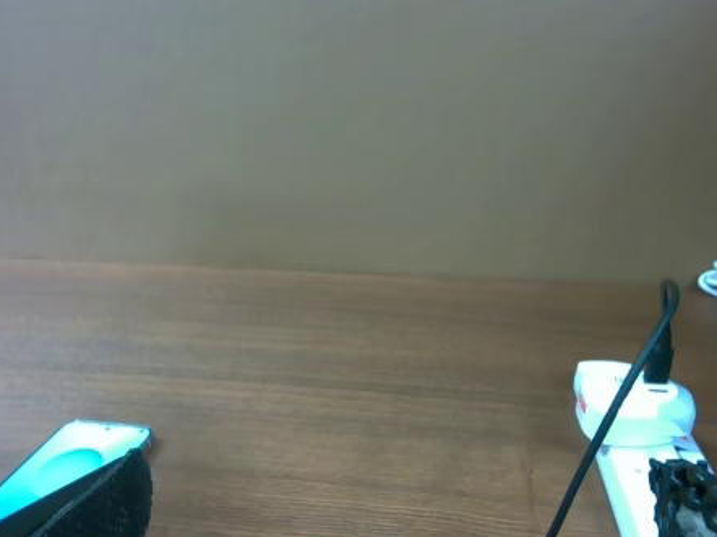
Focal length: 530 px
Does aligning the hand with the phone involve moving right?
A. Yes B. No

B

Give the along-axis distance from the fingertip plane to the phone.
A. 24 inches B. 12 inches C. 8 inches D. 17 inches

C

